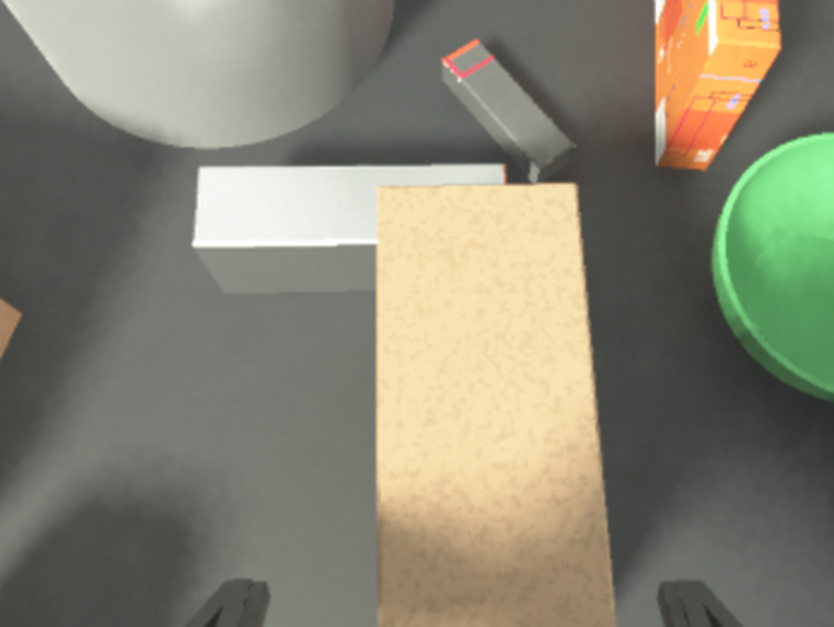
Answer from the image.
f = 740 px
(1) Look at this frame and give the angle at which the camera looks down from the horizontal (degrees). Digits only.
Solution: 68
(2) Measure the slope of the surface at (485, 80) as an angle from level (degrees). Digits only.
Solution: 1
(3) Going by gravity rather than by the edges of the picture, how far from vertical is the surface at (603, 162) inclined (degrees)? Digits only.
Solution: 90
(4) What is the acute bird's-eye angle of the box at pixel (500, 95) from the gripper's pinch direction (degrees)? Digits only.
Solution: 53
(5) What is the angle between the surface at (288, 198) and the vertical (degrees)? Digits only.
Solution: 90
